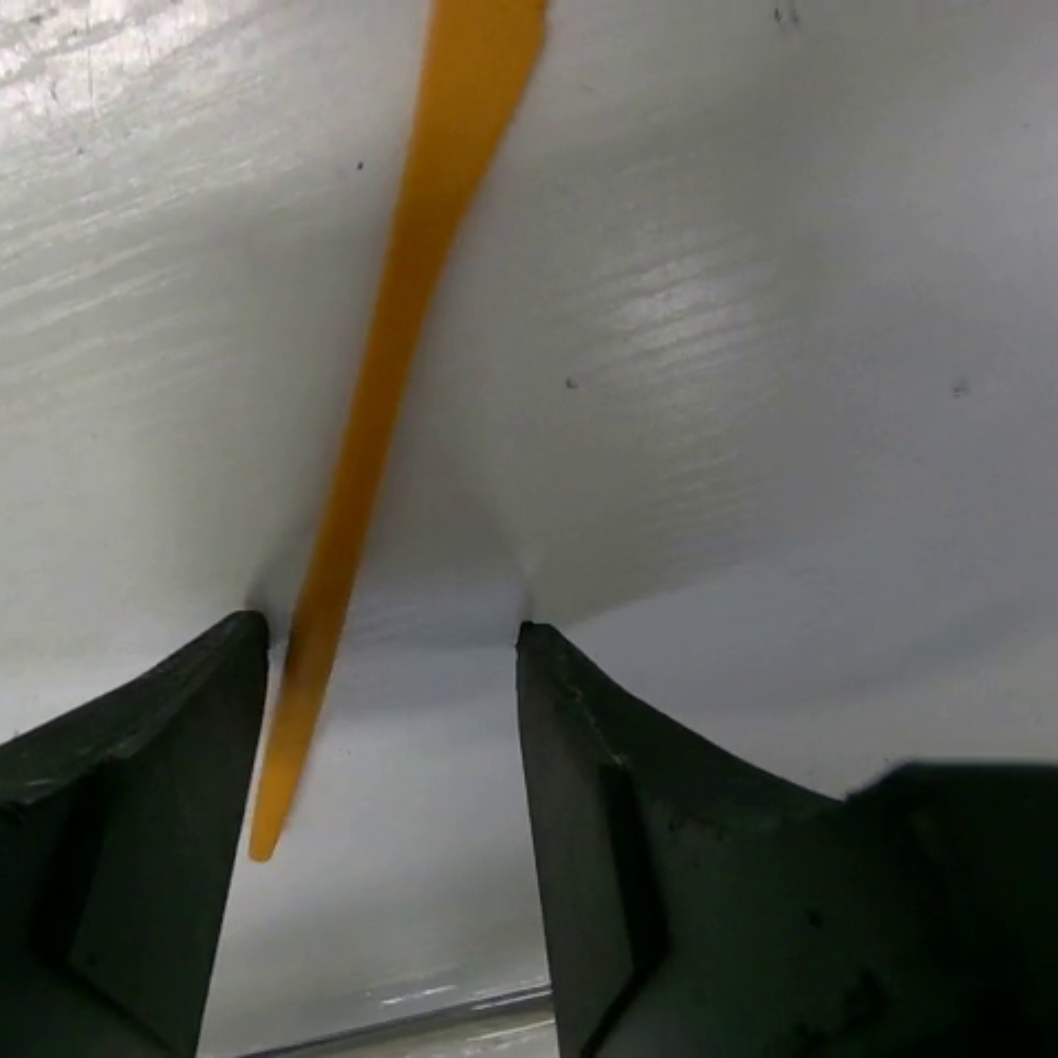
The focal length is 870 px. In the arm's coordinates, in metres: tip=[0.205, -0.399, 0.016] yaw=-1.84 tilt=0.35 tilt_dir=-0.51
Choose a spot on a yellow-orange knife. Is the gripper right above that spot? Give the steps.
Yellow-orange knife: at (481, 49)
Spot straight below the gripper: (385, 626)
Gap right in the image ≈ 0.013 m
Gap up in the image ≈ 0.088 m
Image right, in the arm's axes = (cos(yaw), sin(yaw)) = (cos(-1.84), sin(-1.84)) = (-0.266, -0.964)
Image up, in the arm's axes = (-sin(yaw), cos(yaw)) = (0.964, -0.266)
Move = gap right × image right + gap up × image up = 0.013 × (-0.266, -0.964) + 0.088 × (0.964, -0.266) = (0.081, -0.036) m
Goal = tip + move = (0.205, -0.399) + (0.081, -0.036) = (0.286, -0.435) m
Distance to move = √(0.081² + (-0.036)²) = 0.089 m
Lined up (within 0.02 m)? 0.089 ≥ 0.02, so no
